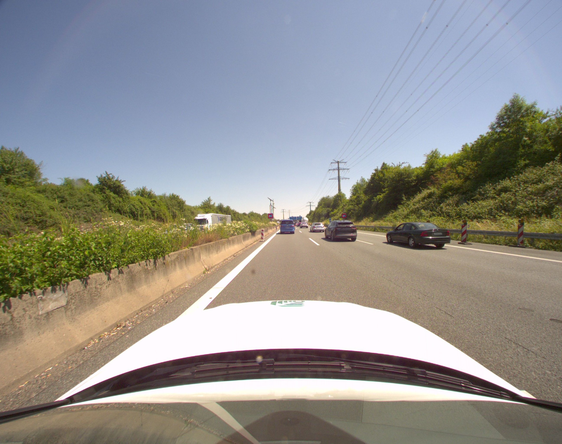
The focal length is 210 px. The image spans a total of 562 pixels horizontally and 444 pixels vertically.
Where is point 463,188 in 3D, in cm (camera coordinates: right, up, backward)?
(2053, 372, -2422)

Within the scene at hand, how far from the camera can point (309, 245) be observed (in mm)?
13626

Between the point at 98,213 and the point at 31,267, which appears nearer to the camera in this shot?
the point at 31,267

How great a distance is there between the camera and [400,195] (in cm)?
3667

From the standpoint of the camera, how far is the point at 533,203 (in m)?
14.5

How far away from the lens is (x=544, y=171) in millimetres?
16623

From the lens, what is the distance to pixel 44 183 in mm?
30019

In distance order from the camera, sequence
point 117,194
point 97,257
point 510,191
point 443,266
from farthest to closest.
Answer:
1. point 117,194
2. point 510,191
3. point 443,266
4. point 97,257

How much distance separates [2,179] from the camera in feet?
74.2

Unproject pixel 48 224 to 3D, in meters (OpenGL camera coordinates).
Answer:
(-25.14, -0.44, -22.39)

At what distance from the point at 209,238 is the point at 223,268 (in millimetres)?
1849

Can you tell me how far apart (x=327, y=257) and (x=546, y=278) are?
19.4 ft

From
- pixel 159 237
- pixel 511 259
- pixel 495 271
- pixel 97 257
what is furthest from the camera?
pixel 511 259

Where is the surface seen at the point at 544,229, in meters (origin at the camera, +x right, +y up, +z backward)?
(13.36, -0.46, -10.82)

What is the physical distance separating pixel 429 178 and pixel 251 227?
3310 cm

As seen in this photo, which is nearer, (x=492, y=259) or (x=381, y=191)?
(x=492, y=259)

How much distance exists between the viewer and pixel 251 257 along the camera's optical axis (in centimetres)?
919

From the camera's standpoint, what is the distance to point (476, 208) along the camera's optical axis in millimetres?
18933

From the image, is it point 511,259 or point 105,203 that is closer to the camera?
point 511,259

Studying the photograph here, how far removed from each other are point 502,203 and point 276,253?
753 inches

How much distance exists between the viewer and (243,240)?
12852mm

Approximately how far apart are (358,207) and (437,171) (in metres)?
19.7

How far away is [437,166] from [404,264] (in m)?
33.7
